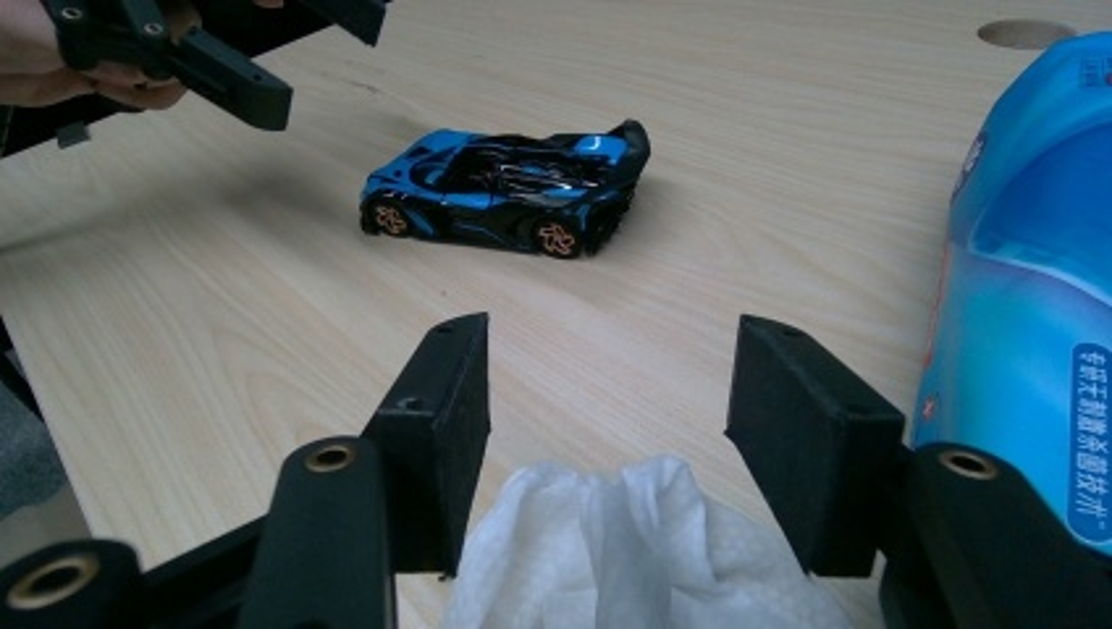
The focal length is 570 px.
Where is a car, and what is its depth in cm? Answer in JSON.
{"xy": [515, 192], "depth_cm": 25.2}
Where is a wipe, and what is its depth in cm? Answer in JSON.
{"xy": [596, 551], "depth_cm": 13.4}
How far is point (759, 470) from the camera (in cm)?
9.1
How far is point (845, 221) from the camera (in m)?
0.245
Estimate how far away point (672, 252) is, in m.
0.247
